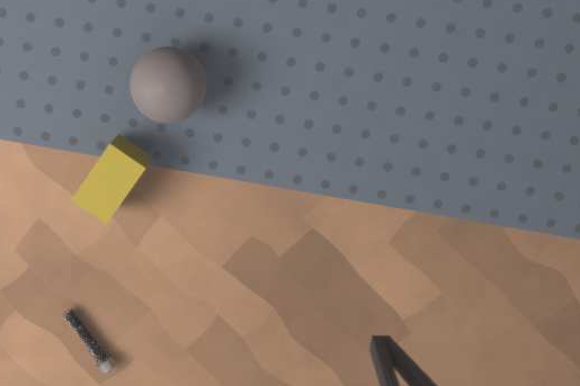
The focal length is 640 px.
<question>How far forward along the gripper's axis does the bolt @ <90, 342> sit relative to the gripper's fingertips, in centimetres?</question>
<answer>Approx. 12.7 centimeters</answer>
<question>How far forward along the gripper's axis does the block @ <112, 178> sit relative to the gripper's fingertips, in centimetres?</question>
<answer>Approx. 13.6 centimeters</answer>
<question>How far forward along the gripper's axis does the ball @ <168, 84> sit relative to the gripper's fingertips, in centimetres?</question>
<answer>Approx. 14.1 centimeters</answer>
